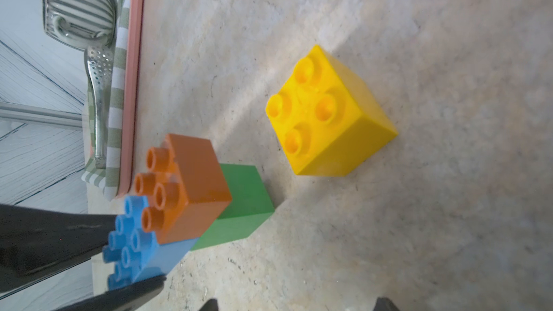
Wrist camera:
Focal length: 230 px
The sideways and vertical offset from the gripper's axis to the yellow brick at pixel (331, 114) is 0.009 meters to the right and 0.071 meters up.
For the fingers to line up with the green brick at pixel (245, 199), the hand should shift 0.030 meters to the left.
The metal spoon at pixel (99, 97) lies roughly 0.425 meters from the fingertips.
Moving straight along its axis, the tool tip reaches the level of the yellow brick at pixel (331, 114) after 0.007 meters.
In the pointing direction, the distance still to close between the jaws and the green brick at pixel (245, 199) is 0.041 meters.
According to the wrist camera, the green brick at pixel (245, 199) sits relative to the claw's center line at 0.020 meters up.
